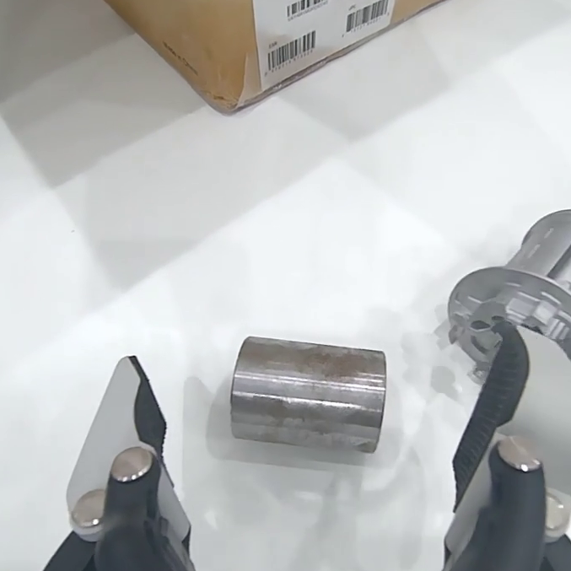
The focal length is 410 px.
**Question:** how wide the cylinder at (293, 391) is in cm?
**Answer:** roughly 3 centimeters

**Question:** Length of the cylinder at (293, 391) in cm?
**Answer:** About 5 centimeters, I think.

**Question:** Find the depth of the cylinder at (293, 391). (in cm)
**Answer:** 13 centimeters.

